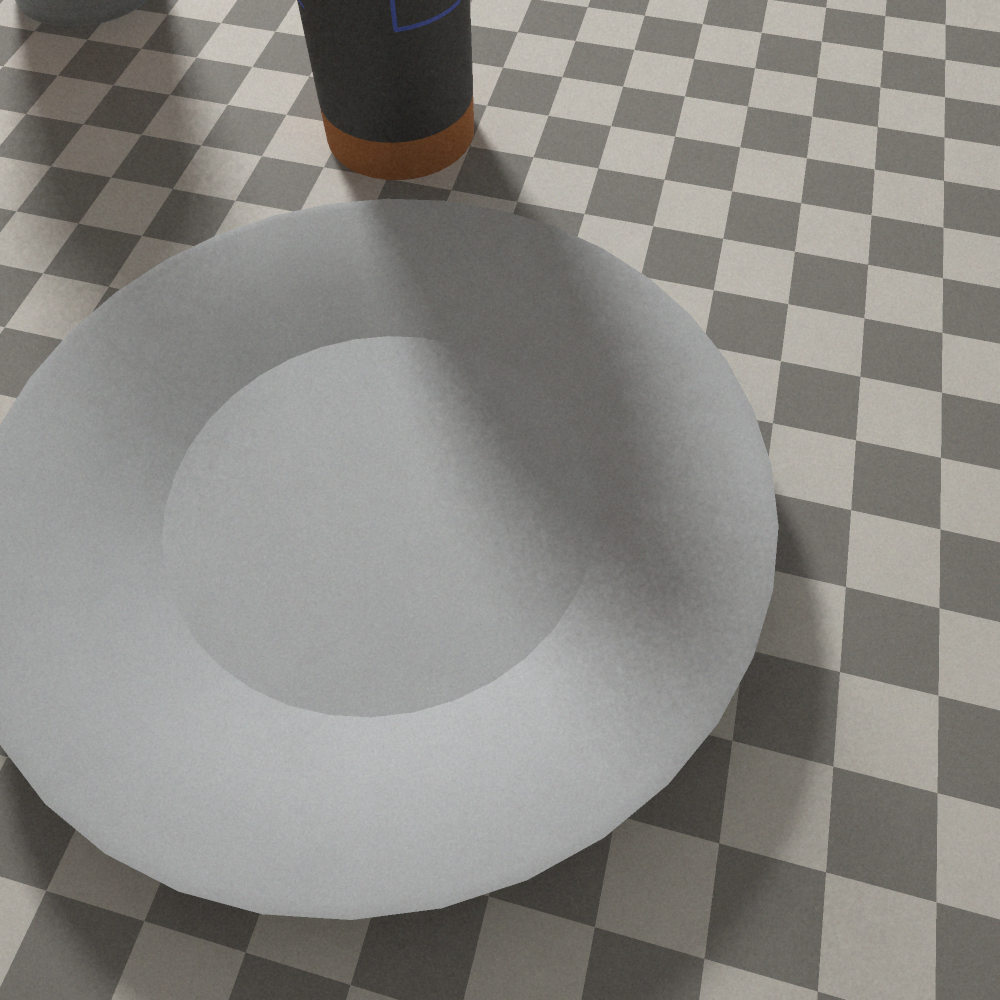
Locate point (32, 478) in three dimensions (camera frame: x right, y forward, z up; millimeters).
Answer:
(-119, 216, 5)

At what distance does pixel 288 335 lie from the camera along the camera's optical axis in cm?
25.0

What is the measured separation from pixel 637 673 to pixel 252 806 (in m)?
0.09

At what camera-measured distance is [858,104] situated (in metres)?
0.31

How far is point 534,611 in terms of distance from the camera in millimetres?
210

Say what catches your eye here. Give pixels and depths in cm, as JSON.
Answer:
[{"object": "plate", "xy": [375, 558], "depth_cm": 21.7}]

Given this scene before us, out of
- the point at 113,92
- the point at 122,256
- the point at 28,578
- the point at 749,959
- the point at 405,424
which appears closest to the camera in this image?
the point at 749,959

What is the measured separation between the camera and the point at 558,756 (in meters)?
0.18

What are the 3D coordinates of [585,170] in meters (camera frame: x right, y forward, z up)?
(0.029, 0.294, 0.113)

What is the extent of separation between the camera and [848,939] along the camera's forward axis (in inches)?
6.99

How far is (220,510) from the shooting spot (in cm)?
22.4

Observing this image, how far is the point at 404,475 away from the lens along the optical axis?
9.02 inches

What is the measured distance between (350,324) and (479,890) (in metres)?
0.16

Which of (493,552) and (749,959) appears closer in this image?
(749,959)

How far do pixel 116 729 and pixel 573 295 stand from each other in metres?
0.16

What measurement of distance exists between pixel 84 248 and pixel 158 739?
17.2 cm

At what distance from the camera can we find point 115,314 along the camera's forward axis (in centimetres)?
24.0
